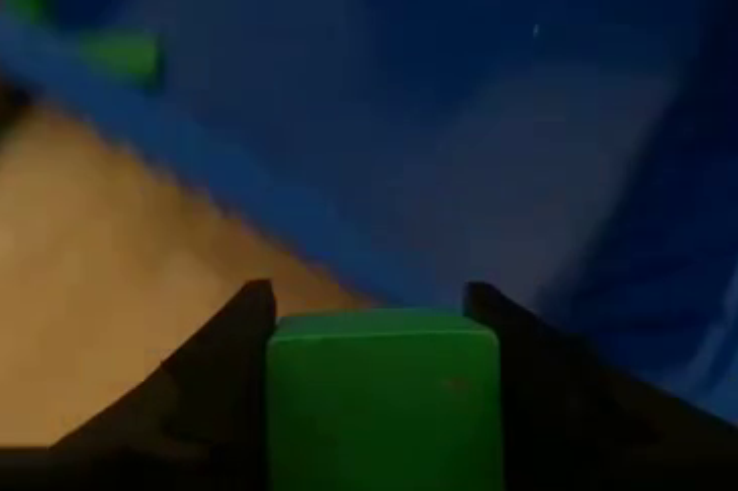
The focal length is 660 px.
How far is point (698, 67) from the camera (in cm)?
45.6
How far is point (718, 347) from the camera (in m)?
0.24
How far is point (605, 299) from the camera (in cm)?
37.5
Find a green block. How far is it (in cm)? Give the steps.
Position in the image: (384, 374)
Edges: (268, 435), (501, 435)
Apparent size = 501 - 268 = 233 px
True size: about 3.0 cm
Distance from the camera = focal length * true size / apparent size = 660 * 3.0 / 233 = 8.5 cm
